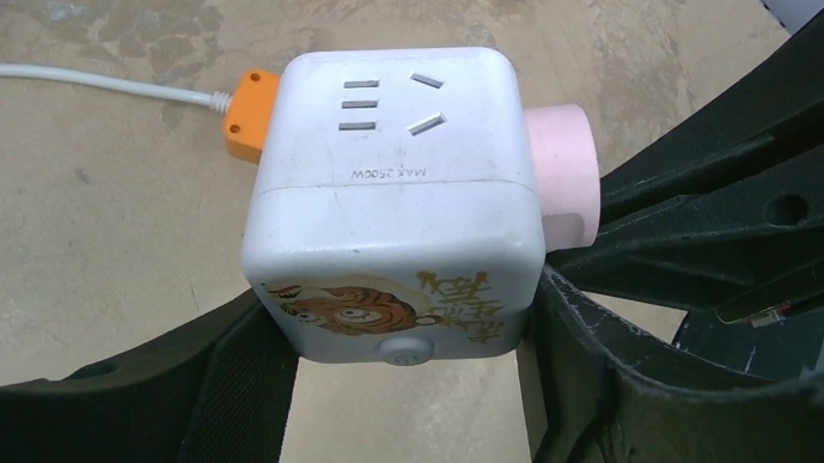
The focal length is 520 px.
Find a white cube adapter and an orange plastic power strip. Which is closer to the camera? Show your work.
White cube adapter: at (394, 253), depth ≈ 8.9 cm
Orange plastic power strip: at (249, 115), depth ≈ 30.2 cm
Depths: 8.9 < 30.2
Answer: white cube adapter
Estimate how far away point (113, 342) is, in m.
0.269
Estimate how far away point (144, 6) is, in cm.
33.0
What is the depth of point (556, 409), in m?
0.105
